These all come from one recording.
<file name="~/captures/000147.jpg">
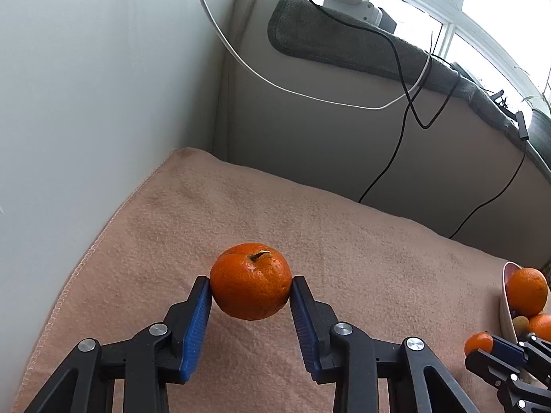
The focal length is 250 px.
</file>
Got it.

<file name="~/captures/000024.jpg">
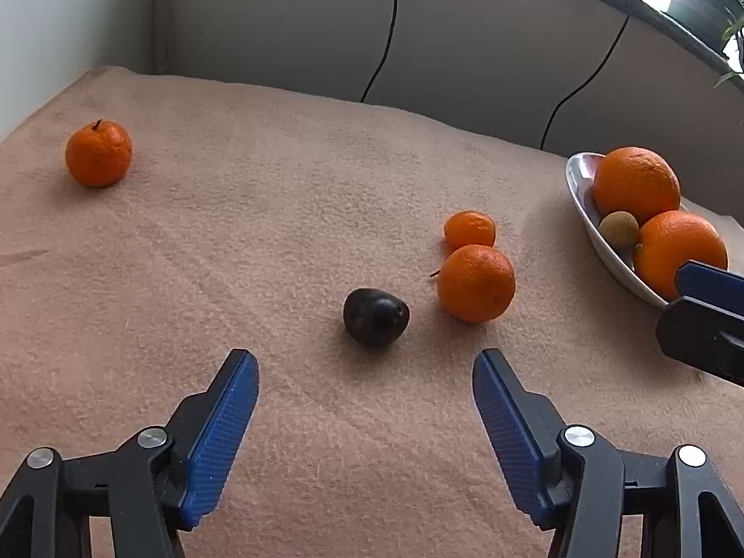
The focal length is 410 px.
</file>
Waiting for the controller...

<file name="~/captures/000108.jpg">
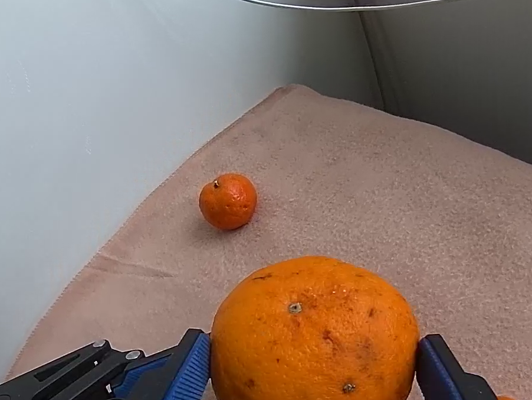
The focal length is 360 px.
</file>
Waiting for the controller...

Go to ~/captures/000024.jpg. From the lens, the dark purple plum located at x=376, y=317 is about 162 mm away.
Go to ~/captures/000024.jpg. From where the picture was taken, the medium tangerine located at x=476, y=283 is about 175 mm away.
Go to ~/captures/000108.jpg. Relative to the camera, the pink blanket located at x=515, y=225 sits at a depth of 181 mm.
